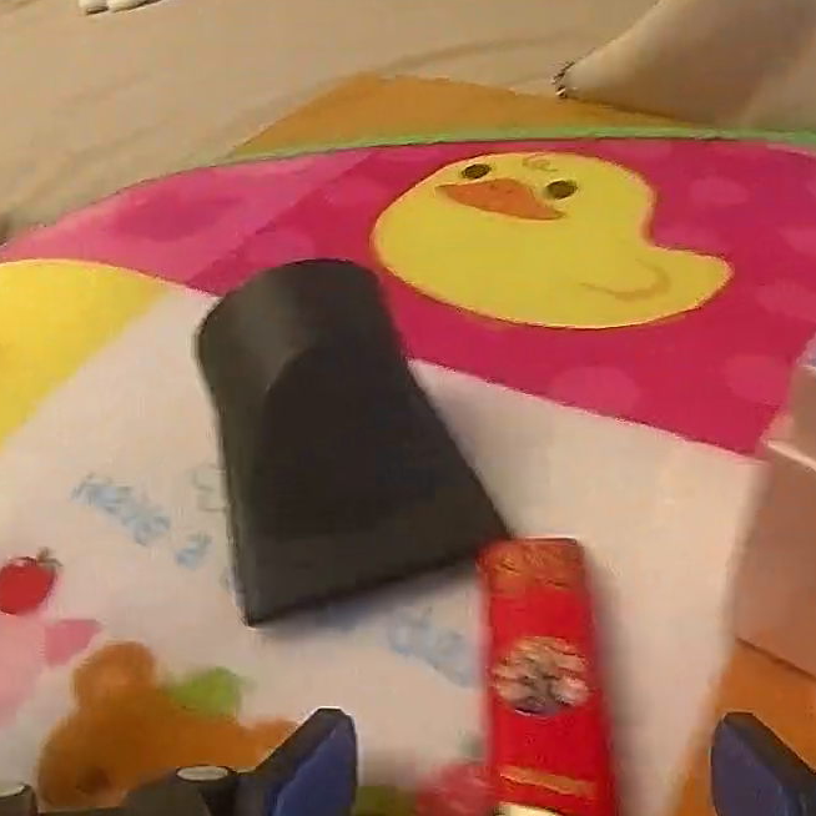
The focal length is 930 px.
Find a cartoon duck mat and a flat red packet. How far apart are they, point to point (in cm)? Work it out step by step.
Cartoon duck mat: at (543, 228), depth ≈ 30.1 cm
Flat red packet: at (553, 718), depth ≈ 16.0 cm
Difference in the image plane ≈ 13.1 cm
Depth difference = 30.1 − 16.0 = 14.1 cm
Distance = √(difference in the image plane² + depth difference²) = √(13.1² + 14.1²) = 19.2 cm
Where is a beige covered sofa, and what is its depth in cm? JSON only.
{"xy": [291, 43], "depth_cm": 66.6}
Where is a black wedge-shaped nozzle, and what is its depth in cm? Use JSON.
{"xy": [336, 441], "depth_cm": 18.3}
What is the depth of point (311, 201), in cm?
31.3
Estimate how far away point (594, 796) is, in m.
0.150
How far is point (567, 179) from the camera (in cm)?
33.0
